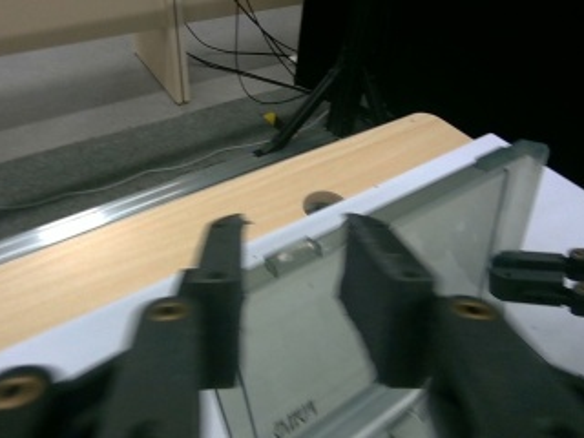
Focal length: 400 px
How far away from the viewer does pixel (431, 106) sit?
122.8 cm

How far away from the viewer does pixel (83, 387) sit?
6.1 cm

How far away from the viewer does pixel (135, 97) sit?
168.8 cm

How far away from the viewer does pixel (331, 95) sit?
140.8 cm

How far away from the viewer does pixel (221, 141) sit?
155.0 cm

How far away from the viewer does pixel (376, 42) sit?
122.4 cm

